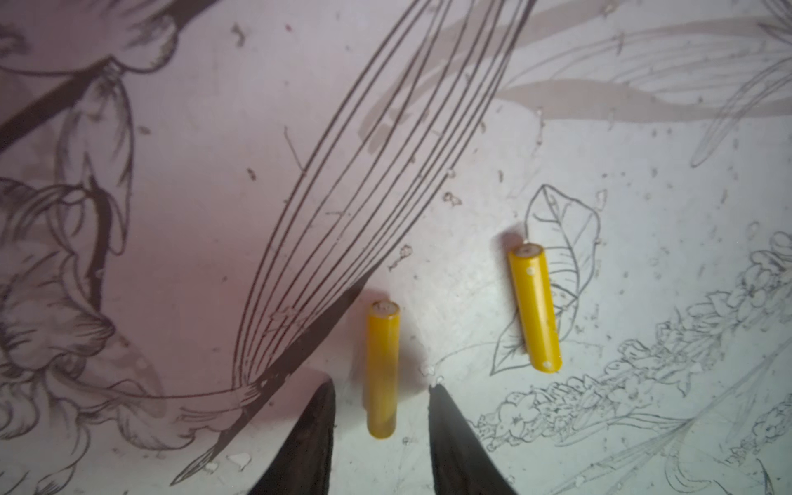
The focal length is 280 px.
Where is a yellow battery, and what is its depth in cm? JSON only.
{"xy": [526, 256], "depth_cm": 8.5}
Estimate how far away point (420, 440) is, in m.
0.108
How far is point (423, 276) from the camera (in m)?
0.091
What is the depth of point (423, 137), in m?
0.080
